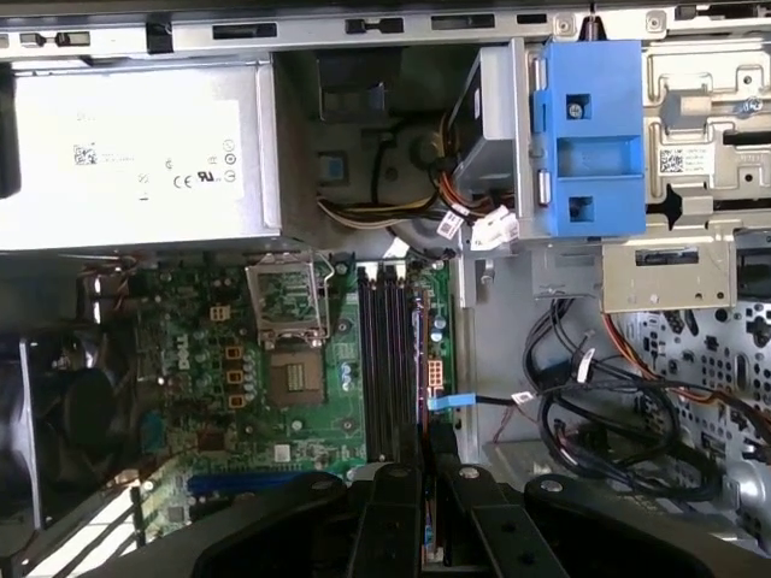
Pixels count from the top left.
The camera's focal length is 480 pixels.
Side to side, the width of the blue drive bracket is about 0.045 metres.
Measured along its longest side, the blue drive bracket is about 0.081 metres.
